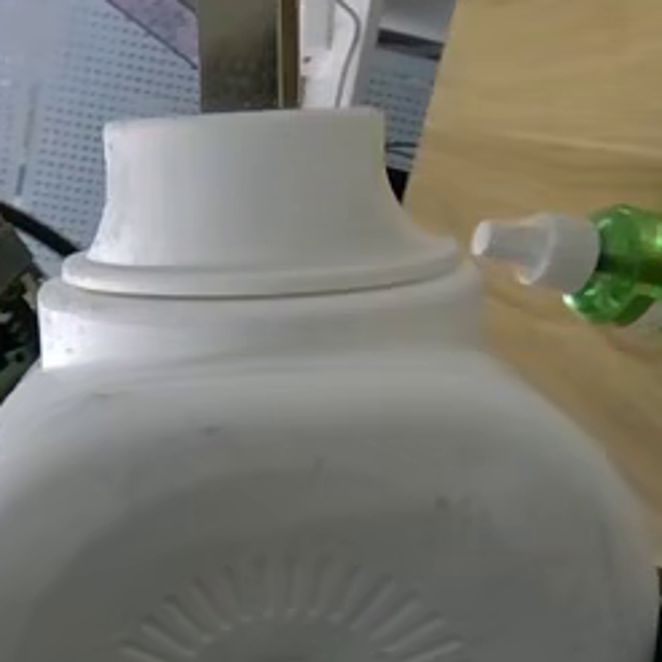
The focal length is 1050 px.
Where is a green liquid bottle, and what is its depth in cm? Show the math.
Location: (625, 263)
Opposite edges: (576, 311), (593, 216)
Size in the image = √((593 − 576)² + (311 − 216)²) = 97 px
Physical size ≈ 3.6 cm
Depth = focal length × physical size ÷ size in the image = 1050 × 3.6 ÷ 97 = 39.0 cm
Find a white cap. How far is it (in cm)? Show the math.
Location: (556, 250)
Opposite edges: (476, 233), (596, 261)
Size in the image = √((596 − 476)² + (261 − 233)²) = 123 px
Physical size ≈ 4.6 cm
Depth = focal length × physical size ÷ size in the image = 1050 × 4.6 ÷ 123 = 39.3 cm
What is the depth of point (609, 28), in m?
0.470
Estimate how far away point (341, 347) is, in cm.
7.6
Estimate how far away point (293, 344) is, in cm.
7.6
